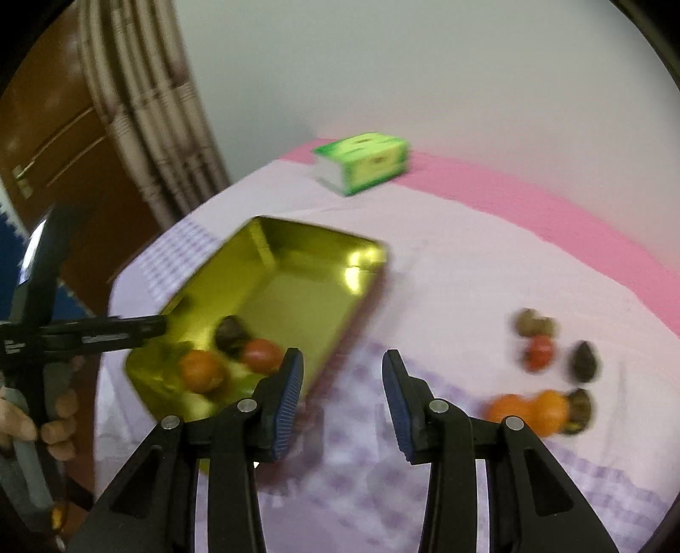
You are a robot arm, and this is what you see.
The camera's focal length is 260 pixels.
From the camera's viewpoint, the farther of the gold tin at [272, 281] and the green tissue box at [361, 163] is the green tissue box.
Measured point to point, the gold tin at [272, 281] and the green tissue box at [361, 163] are 219 mm apart.
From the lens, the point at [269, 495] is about 147 mm away.
